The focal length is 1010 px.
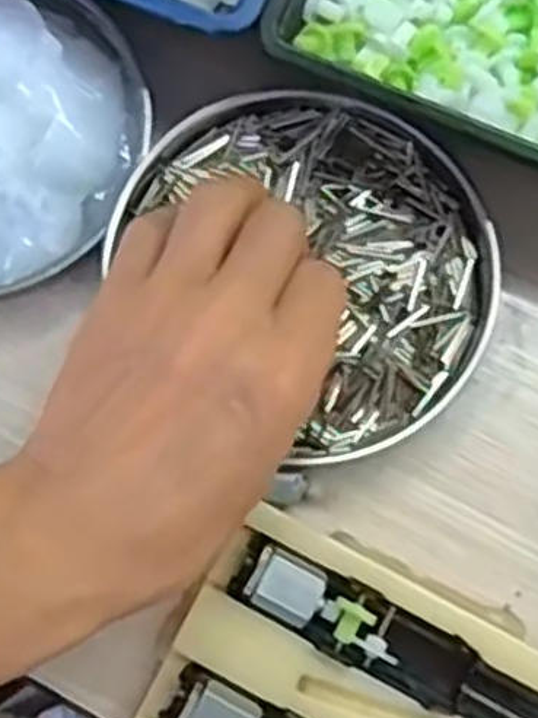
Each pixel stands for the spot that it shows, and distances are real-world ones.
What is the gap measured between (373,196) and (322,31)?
0.203 ft

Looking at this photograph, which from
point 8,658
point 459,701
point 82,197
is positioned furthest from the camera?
point 82,197

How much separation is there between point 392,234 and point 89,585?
171 millimetres

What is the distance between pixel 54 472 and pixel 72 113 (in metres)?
0.146

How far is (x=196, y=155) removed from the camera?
370mm

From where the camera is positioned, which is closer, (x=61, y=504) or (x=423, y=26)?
(x=61, y=504)

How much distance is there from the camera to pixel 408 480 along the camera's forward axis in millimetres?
364

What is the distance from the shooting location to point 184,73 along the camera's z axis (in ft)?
1.206

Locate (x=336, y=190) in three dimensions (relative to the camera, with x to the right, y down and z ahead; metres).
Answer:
(0.025, -0.062, 0.371)

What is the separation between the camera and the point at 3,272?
0.353m

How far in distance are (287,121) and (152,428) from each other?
0.147 m

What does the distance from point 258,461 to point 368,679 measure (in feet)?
0.300

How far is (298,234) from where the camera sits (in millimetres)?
319

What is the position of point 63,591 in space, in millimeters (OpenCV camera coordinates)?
(-56, 63, 274)

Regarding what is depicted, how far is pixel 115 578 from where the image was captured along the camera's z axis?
10.97 inches

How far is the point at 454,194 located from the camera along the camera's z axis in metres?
0.368

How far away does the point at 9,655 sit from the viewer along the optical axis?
10.63 inches

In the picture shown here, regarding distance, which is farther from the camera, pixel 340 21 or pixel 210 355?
pixel 340 21

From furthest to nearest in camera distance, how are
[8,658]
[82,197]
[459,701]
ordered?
[82,197] > [459,701] > [8,658]

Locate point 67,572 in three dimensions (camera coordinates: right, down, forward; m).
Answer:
(-0.055, 0.058, 0.274)

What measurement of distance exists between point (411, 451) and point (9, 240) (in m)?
0.164

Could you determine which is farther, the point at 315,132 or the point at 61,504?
the point at 315,132

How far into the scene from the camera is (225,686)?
0.324 m
